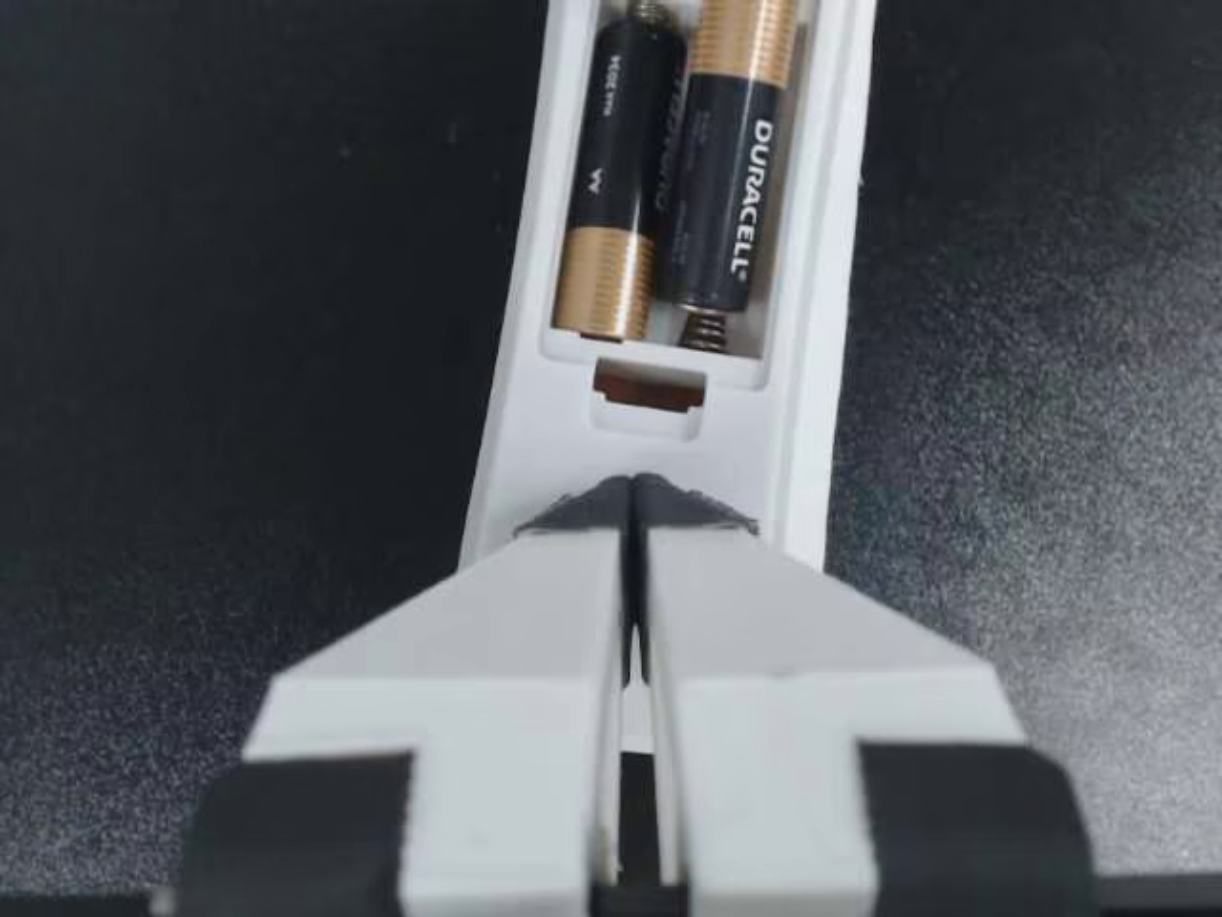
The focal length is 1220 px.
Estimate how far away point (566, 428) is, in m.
0.19
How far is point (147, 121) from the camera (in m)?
0.23
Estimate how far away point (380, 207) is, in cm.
22.6
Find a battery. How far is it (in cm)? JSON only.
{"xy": [634, 96], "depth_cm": 18.6}
